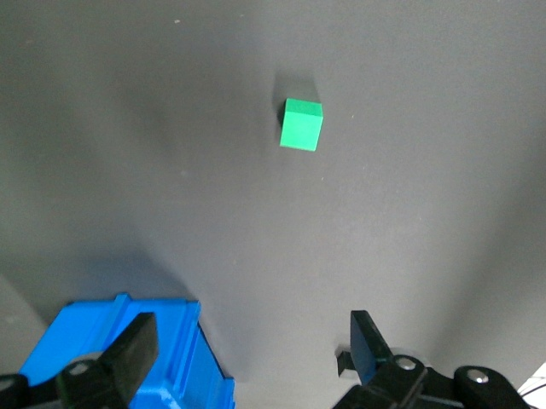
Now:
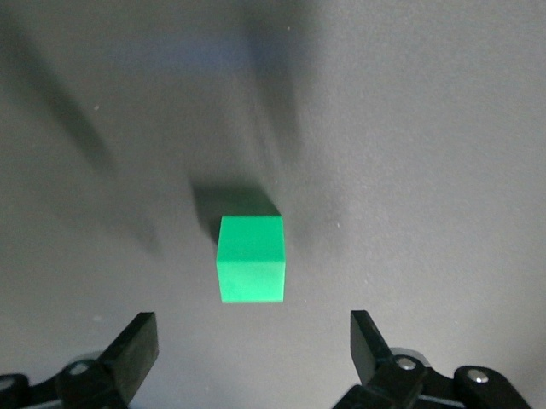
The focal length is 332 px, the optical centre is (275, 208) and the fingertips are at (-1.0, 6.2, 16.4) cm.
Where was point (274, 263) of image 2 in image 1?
[317, 117]
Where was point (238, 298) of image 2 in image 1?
[289, 144]
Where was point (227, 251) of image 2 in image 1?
[292, 109]
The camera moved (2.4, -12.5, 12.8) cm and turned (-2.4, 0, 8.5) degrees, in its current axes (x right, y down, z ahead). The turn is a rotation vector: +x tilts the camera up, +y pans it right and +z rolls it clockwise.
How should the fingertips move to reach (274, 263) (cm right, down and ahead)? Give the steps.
Same point in image 1: (317, 117)
Lens distortion: small
Without the rotation = (317, 117) rotated by (2.4, 0, -8.5) degrees = (302, 97)
Disparity in y = 97 - 263 = -166 px
Pixels from centre = 97 - 208 = -111 px
Depth = (focal length * move down - pixels from centre * move ahead) / disparity = (332 * (-12.5) - (-111) * 12.8) / (-166) = (-4150 - (-1420.8)) / (-166) = -2729.2 / (-166) = 16.4 cm
Right of the camera = (x - centre x) * depth / focal length = (274 - 275) * 16.4 / 332 = 0.0 cm
Down from the camera = (y - centre y) * depth / focal length = (263 - 208) * 16.4 / 332 = 2.7 cm
Offset = (right, down, depth) - fingertips = (0.0, 2.7, 16.4) - (-1.0, 6.2, 16.4) = (1.0, -3.5, 0.0) cm
Between the fingers? no
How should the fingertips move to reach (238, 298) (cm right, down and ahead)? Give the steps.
Same point in image 1: (289, 144)
Lens distortion: small
Without the rotation = (289, 144) rotated by (2.4, 0, -8.5) degrees = (278, 128)
Disparity in y = 128 - 298 = -170 px
Pixels from centre = 128 - 208 = -80 px
Depth = (focal length * move down - pixels from centre * move ahead) / disparity = (332 * (-12.5) - (-80) * 12.8) / (-170) = (-4150 - (-1024)) / (-170) = -3126 / (-170) = 18.4 cm
Right of the camera = (x - centre x) * depth / focal length = (238 - 275) * 18.4 / 332 = -2.1 cm
Down from the camera = (y - centre y) * depth / focal length = (298 - 208) * 18.4 / 332 = 5.0 cm
Offset = (right, down, depth) - fingertips = (-2.1, 5.0, 18.4) - (-1.0, 6.2, 16.4) = (-1.1, -1.2, 2.0) cm
Between the fingers? no
